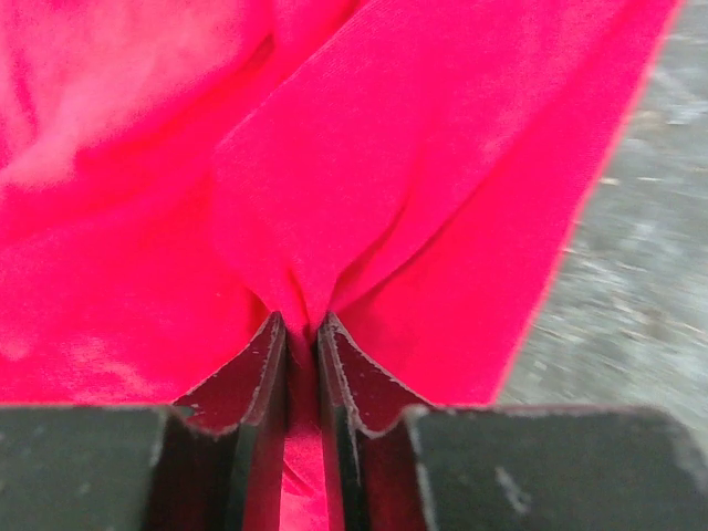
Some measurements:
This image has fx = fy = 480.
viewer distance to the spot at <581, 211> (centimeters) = 16.8
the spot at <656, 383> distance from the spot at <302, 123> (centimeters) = 14.6
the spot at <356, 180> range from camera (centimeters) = 14.6
